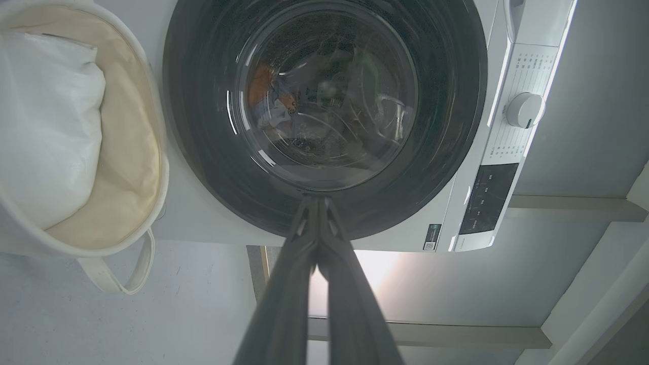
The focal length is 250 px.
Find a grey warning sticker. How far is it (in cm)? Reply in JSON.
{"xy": [433, 227], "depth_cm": 50.1}
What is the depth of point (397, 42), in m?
0.380
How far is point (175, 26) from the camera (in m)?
0.340
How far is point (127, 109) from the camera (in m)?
0.408
